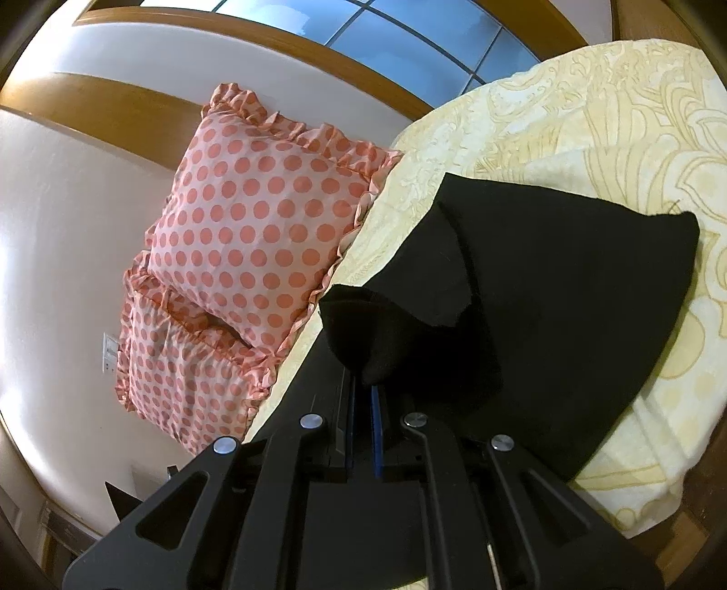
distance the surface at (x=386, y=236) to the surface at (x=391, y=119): 45 centimeters.
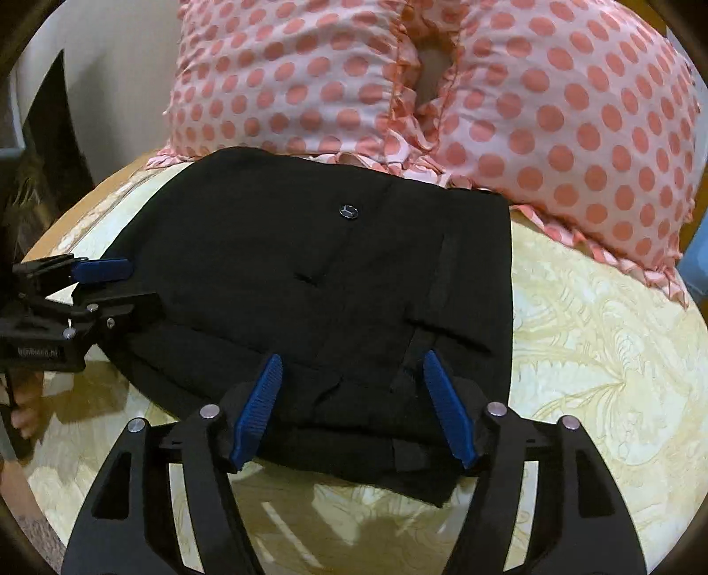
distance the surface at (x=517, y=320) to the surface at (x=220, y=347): 18 centimeters.
